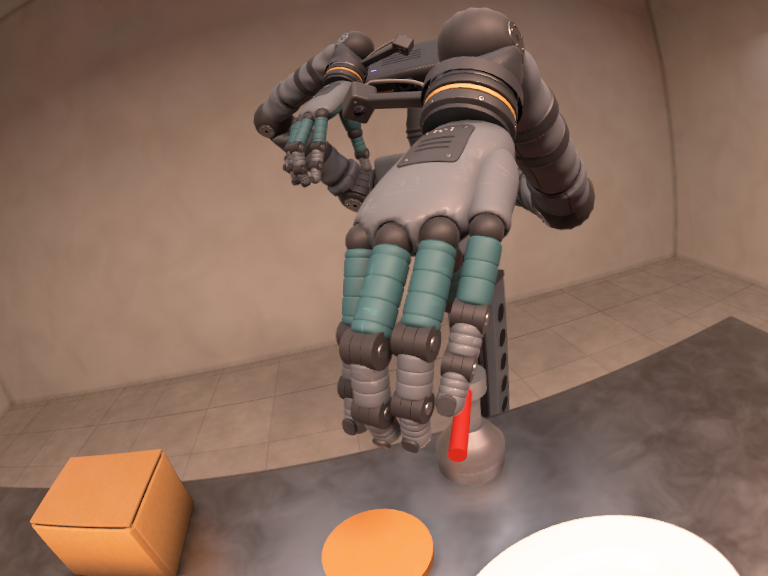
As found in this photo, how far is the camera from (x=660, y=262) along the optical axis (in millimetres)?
3124

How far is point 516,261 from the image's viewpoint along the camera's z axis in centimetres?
288.9

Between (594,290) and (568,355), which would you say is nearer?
(568,355)

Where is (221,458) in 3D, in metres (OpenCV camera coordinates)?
(-0.812, 0.852, 1.737)

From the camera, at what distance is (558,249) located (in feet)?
9.60

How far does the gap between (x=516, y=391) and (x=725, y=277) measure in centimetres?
240.9

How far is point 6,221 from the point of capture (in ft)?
6.80

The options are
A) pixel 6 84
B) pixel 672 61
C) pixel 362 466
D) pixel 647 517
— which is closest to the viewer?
pixel 647 517

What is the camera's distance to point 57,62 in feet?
6.06

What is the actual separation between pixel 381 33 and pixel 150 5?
165.2cm

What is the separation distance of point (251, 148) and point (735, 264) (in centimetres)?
391.8

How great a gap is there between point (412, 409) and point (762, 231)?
140.98 inches

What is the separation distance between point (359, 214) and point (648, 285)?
3331 millimetres

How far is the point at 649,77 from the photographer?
2636 millimetres

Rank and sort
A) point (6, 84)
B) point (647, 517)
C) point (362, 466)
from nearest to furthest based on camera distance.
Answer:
point (647, 517) → point (362, 466) → point (6, 84)

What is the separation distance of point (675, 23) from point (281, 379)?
433.6 cm

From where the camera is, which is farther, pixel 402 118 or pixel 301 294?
pixel 301 294

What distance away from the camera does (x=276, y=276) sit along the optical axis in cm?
261.2

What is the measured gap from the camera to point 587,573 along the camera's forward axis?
248 millimetres

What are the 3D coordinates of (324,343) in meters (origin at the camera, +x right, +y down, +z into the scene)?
(-0.428, 0.399, 2.808)

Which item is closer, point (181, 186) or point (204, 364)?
point (181, 186)

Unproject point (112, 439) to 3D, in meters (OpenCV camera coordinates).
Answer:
(-1.697, 0.947, 1.943)

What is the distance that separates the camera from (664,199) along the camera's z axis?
3.00 meters
